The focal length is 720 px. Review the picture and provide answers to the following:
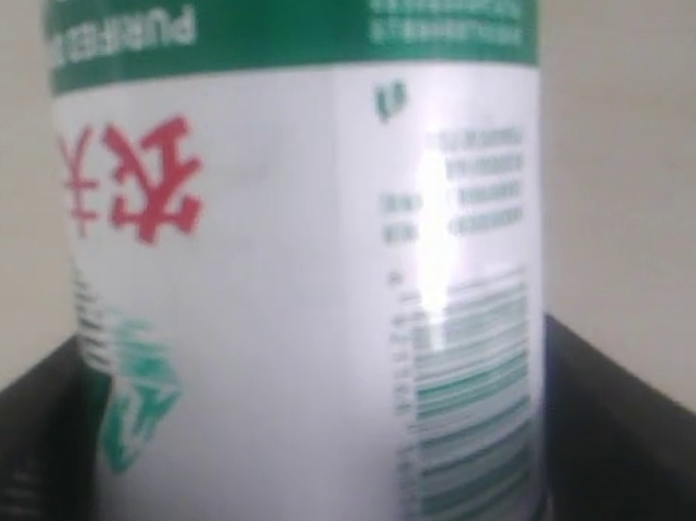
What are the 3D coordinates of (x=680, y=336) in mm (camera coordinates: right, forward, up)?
(142, 321, -32)

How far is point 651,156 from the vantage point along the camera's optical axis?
1.057 ft

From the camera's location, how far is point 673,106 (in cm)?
32.1

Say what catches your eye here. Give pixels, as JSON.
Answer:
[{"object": "shorter bottle", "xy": [306, 277]}]

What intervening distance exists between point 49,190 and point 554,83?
24.1 cm

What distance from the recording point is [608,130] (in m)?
0.325

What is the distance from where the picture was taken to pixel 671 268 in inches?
12.64

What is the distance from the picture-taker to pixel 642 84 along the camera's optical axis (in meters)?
0.322

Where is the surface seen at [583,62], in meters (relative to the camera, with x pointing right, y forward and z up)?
(0.104, 0.324, 0.088)

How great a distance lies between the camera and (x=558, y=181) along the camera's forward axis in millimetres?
326

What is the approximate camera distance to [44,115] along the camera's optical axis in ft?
1.127

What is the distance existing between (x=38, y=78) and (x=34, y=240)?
79 mm

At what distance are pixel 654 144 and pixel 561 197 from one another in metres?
0.045

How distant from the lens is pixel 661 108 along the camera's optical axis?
0.321 m
